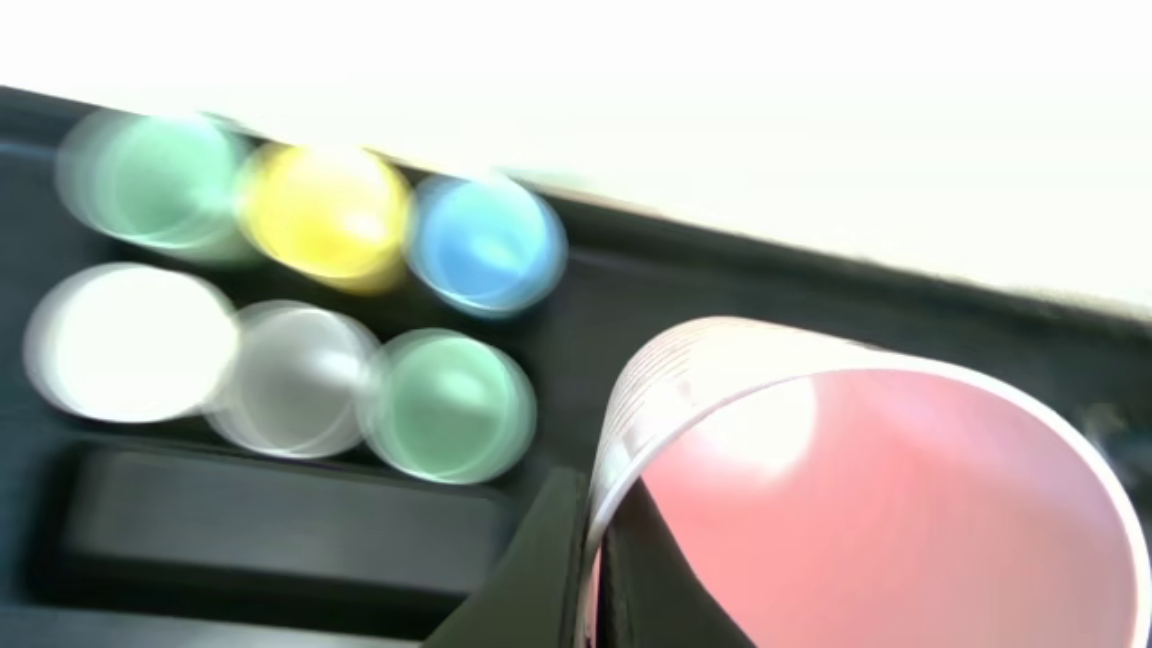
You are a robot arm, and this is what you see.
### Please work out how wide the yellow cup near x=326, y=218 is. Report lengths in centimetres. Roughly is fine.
Best guess: 8 centimetres.

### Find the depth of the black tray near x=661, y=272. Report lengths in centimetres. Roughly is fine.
The camera is 42 centimetres from the black tray near x=661, y=272.

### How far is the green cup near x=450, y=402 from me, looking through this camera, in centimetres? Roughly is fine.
Looks like 31 centimetres.

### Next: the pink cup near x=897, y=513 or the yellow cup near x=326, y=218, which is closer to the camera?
The pink cup is closest.

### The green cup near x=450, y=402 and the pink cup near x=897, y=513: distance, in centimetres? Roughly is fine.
Somewhere around 23 centimetres.

